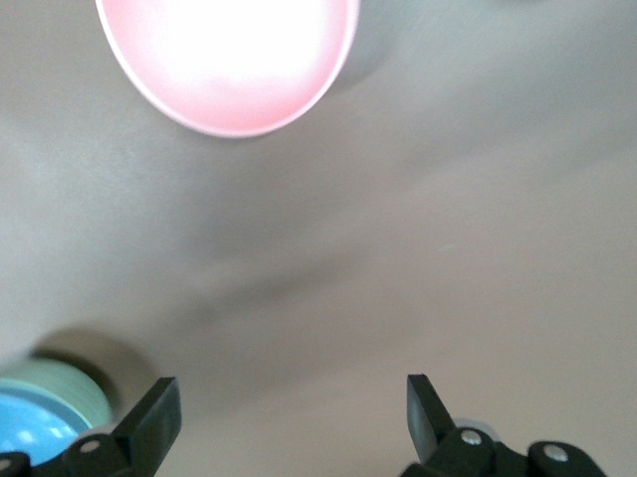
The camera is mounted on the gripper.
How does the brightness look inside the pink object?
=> Overexposed, washed out to white
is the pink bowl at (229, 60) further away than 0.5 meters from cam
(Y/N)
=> N
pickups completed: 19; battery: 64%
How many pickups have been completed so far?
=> So far, 19 pickups have been completed.
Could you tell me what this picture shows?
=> Two black gripper fingers reach in over a plain greyish surface, with a pink bowl-like object at the top and a blue and pale green cup-like object at the lower left.
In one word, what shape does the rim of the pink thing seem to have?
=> Round
